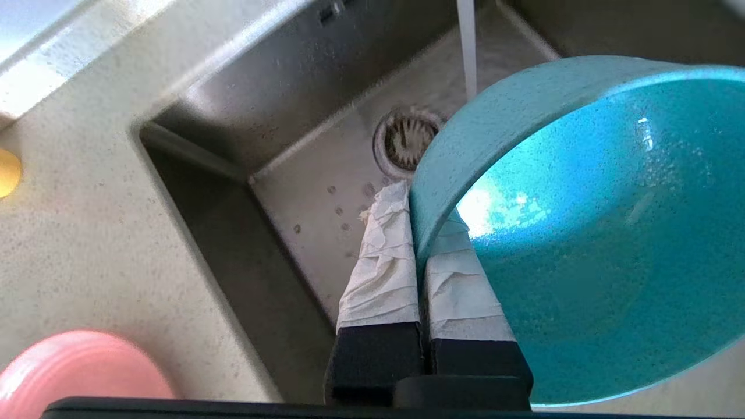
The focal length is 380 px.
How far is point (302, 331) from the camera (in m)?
0.411
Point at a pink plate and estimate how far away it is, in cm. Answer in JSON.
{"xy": [75, 367], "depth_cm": 32.1}
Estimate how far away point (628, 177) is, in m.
0.141
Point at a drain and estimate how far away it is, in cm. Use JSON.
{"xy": [406, 139], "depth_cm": 53.6}
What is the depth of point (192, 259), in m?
0.335
